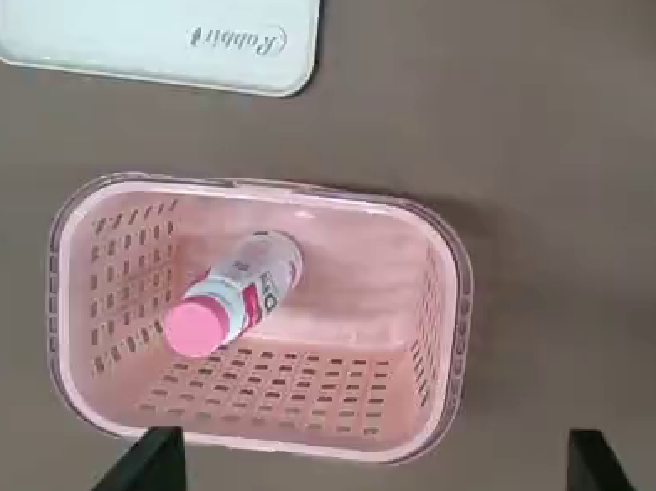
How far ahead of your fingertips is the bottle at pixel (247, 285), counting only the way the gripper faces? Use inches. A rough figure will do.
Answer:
12in
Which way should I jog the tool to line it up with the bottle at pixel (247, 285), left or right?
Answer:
left
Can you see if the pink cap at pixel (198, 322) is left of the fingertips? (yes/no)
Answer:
yes
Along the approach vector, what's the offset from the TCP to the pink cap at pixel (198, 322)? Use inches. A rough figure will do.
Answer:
10in
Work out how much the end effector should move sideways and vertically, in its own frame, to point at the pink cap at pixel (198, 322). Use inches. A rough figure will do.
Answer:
left by 5in, down by 2in
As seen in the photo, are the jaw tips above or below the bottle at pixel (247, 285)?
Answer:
below
